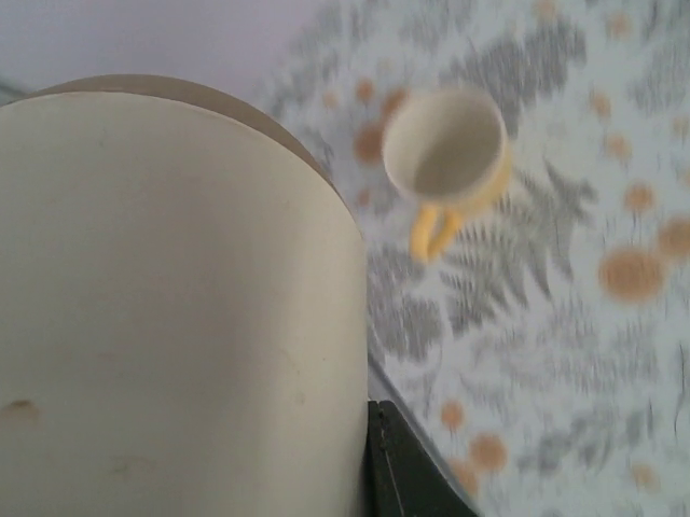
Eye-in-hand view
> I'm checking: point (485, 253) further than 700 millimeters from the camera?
no
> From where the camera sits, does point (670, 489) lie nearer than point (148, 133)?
no
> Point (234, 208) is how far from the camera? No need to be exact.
76 millimeters
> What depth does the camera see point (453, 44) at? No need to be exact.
414 millimeters
